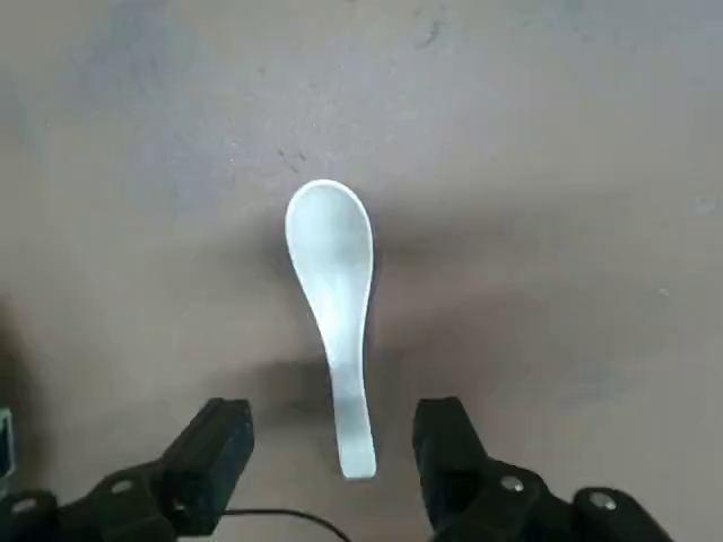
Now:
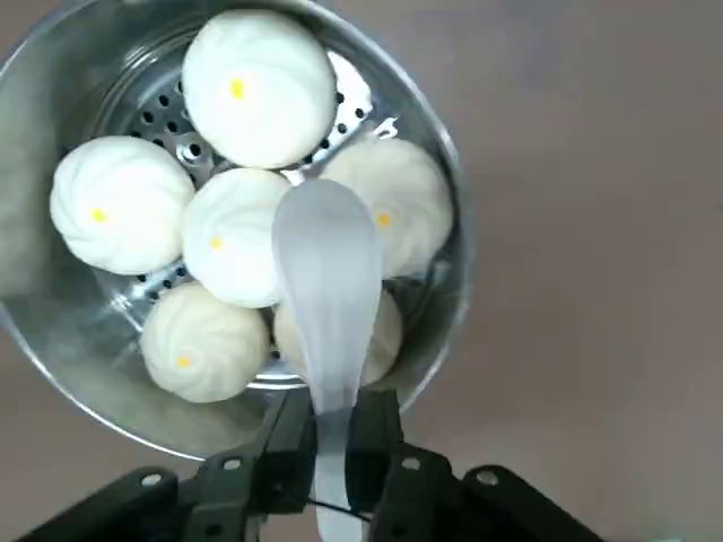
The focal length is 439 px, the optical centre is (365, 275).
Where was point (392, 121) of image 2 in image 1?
out of view
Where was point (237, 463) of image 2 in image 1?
on the gripper
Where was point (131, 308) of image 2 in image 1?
out of view
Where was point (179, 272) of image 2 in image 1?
out of view
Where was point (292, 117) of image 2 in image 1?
out of view
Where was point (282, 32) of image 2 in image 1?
out of view
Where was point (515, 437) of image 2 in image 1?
out of view
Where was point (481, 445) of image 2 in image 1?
out of view
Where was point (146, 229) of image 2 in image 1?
out of view
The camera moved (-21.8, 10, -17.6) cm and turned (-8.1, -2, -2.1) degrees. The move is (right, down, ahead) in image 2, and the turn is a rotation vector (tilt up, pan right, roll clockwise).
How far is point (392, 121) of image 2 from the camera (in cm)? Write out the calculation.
Match in image 1: out of view, so can't triangulate
Estimated depth: about 25.5 cm
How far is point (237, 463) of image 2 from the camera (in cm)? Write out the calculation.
Match in image 1: it moves with the camera, so can't triangulate
Estimated depth: about 10.2 cm
